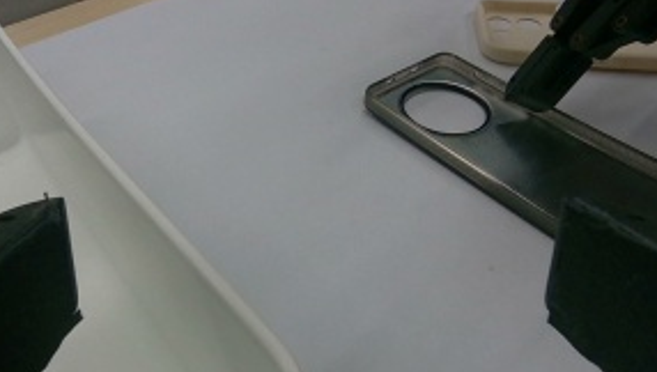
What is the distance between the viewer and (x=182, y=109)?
312 mm

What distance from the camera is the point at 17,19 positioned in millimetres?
1822

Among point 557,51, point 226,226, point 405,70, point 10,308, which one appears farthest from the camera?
point 405,70

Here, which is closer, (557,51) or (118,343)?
(118,343)

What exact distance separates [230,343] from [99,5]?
453mm

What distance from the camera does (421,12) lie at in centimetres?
41.5

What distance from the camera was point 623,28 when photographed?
24.3cm

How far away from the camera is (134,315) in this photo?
20.1 centimetres

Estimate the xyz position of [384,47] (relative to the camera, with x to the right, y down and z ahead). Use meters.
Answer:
(0.040, -0.103, 0.374)

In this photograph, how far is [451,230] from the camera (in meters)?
0.249

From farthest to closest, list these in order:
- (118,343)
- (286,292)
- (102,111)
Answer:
1. (102,111)
2. (286,292)
3. (118,343)

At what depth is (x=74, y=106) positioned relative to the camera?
1.017ft

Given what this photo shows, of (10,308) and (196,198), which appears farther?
(196,198)

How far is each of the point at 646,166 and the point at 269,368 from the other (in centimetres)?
25.7

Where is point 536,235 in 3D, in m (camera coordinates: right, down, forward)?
(0.097, 0.023, 0.249)

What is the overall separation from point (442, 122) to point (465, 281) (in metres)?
0.115

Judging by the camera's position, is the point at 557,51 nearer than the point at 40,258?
No

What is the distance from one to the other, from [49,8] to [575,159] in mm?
2154

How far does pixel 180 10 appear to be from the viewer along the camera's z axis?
16.34 inches

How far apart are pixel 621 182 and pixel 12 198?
1.041ft

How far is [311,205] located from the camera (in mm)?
256

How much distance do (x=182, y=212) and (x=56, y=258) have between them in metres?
0.172

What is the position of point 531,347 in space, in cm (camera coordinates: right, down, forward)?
(7.9, 6.4, 20.7)
